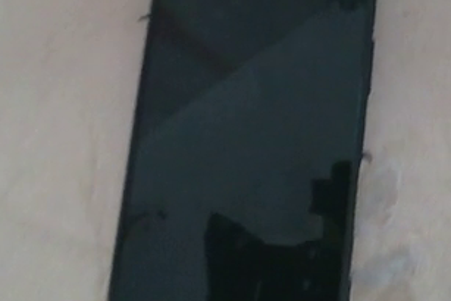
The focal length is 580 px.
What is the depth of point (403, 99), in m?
0.186
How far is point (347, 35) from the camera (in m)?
0.181
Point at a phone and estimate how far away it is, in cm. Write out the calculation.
Location: (232, 254)
Endpoints: (136, 104), (362, 137)
Apparent size = sqrt((362 - 136)^2 + (137 - 104)^2) = 228 px
Real size: about 7.4 cm
Distance = focal length * real size / apparent size = 580 * 7.4 / 228 = 18.8 cm
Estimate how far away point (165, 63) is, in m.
0.193
